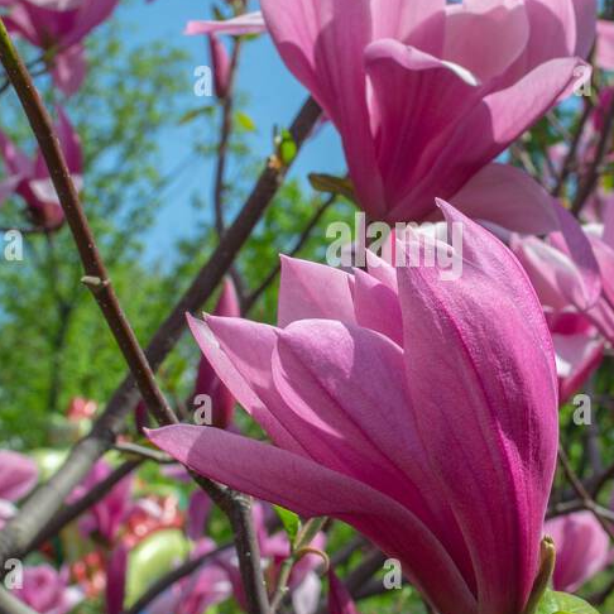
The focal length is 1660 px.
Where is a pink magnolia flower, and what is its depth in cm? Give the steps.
Location: (399, 416)
Edge pixels: (192, 320), (541, 537)
Size in pixels = √((541 − 192)² + (537 − 320)²) = 411 px
True size ≈ 8.9 cm
Distance = focal length × true size / size in pixels = 1660 × 8.9 / 411 = 35.9 cm
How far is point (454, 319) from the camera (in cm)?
34.5
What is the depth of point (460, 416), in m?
0.35
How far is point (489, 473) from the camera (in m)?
0.36
